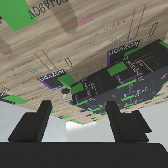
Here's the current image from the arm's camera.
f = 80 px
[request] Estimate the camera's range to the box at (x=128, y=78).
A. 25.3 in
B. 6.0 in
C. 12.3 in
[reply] B
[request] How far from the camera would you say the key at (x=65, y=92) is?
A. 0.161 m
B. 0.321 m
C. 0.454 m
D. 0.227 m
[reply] D
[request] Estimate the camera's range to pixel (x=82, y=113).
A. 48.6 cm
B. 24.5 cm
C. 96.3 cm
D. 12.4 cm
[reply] A
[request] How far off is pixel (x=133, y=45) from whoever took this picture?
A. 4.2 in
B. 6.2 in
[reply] B
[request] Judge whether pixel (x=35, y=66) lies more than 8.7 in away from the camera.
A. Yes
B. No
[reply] B
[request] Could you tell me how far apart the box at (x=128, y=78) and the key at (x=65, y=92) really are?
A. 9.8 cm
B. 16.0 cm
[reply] B
